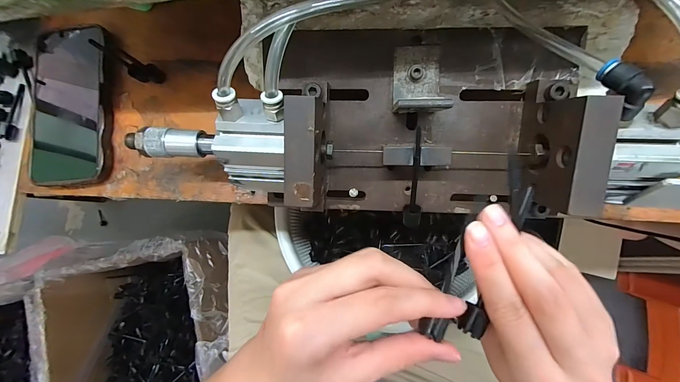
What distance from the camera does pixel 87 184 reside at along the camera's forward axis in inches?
11.74

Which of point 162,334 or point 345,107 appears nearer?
point 345,107

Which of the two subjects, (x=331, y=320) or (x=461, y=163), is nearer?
(x=331, y=320)

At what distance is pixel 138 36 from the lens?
1.042 ft

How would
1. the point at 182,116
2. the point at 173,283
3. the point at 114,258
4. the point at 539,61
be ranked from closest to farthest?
the point at 539,61 < the point at 182,116 < the point at 114,258 < the point at 173,283

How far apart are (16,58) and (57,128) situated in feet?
0.27

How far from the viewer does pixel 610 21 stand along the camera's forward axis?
233 millimetres

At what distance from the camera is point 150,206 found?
1.19 metres

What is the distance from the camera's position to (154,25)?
317mm

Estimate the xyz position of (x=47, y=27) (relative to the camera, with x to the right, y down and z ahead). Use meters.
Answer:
(-0.320, -0.179, 0.326)

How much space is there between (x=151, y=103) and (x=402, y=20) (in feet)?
0.86

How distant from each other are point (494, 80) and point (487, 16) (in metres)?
0.05

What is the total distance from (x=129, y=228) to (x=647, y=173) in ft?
4.58

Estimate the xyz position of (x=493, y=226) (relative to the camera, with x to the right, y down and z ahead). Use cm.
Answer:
(8.2, 1.9, 15.8)

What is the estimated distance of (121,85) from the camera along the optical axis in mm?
312

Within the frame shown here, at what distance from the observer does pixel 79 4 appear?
0.31m

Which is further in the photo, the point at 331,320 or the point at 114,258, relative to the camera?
the point at 114,258

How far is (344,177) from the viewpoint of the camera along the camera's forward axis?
26.0cm

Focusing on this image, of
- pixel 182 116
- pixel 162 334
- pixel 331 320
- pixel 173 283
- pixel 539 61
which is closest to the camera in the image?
pixel 331 320

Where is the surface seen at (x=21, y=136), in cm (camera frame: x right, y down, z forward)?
(-33.7, -5.7, 31.4)

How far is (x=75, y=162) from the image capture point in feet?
1.20

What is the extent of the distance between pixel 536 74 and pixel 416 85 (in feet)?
0.30

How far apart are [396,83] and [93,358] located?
825mm
